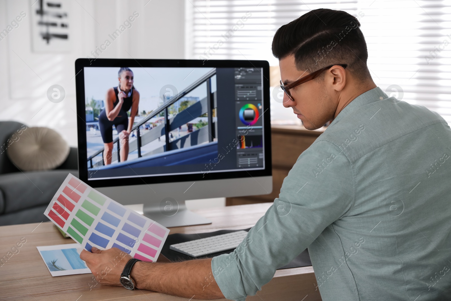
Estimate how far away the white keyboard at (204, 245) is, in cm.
124.0
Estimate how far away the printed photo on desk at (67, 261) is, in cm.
113.0
